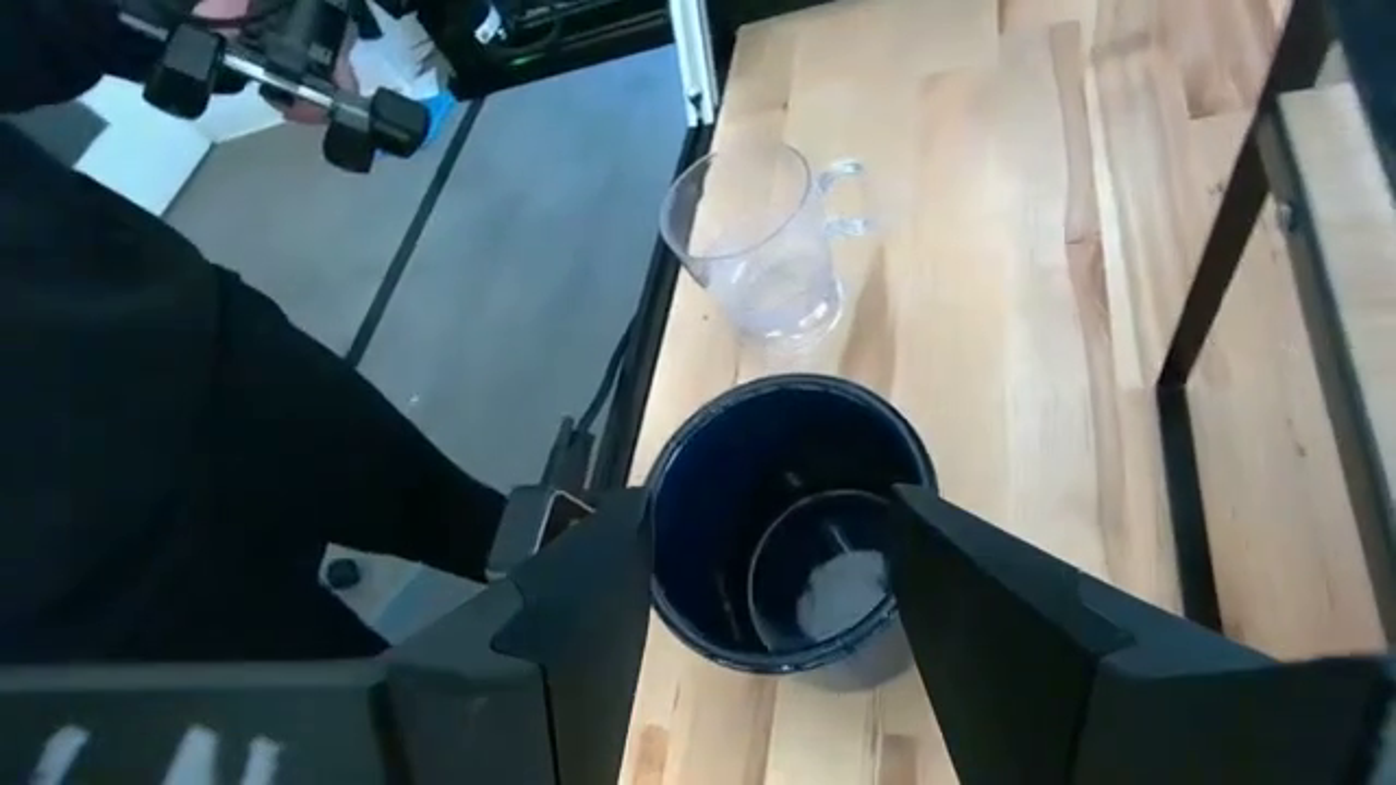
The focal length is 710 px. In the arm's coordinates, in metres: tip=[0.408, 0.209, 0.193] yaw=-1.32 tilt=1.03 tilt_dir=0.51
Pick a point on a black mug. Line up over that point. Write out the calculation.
Black mug: pixel (781, 465)
Where the gripper would land: (950, 734)
Error right in the image: about -0.043 m
Error up in the image: about 0.097 m
Image right, in the arm's axes = (cos(yaw), sin(yaw)) = (cos(-1.32), sin(-1.32)) = (0.248, -0.969)
Image up, in the arm's axes = (-sin(yaw), cos(yaw)) = (0.969, 0.248)
Move = error right * image right + error up * image up = -0.043 * (0.248, -0.969) + 0.097 * (0.969, 0.248) = (0.083, 0.066) m
Goal = tip + move = (0.408, 0.209) + (0.083, 0.066) = (0.491, 0.275) m
Length of the move = sqrt(0.083^2 + 0.066^2) = 0.106 m
Already lined up (within 0.02 m)? 0.106 >= 0.02, so no
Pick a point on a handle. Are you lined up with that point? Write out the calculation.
Handle: pixel (864, 230)
Where the gripper would land: (950, 734)
Error right in the image: about 0.003 m
Error up in the image: about 0.251 m
Image right, in the arm's axes = (cos(yaw), sin(yaw)) = (cos(-1.32), sin(-1.32)) = (0.248, -0.969)
Image up, in the arm's axes = (-sin(yaw), cos(yaw)) = (0.969, 0.248)
Move = error right * image right + error up * image up = 0.003 * (0.248, -0.969) + 0.251 * (0.969, 0.248) = (0.244, 0.059) m
Goal = tip + move = (0.408, 0.209) + (0.244, 0.059) = (0.652, 0.268) m
Length of the move = sqrt(0.244^2 + 0.059^2) = 0.251 m
Lined up (within 0.02 m)? 0.251 >= 0.02, so no
